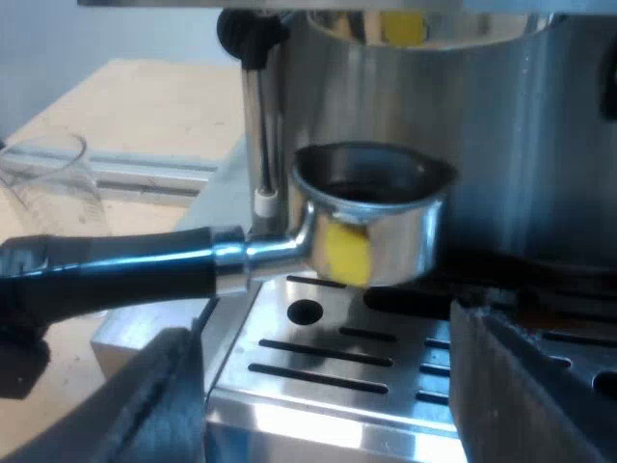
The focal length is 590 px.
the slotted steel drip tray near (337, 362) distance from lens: 11 inches
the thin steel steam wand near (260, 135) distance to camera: 12 inches
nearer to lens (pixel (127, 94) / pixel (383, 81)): pixel (383, 81)
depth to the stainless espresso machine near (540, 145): 11 inches
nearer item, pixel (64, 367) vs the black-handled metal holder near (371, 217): the black-handled metal holder near (371, 217)
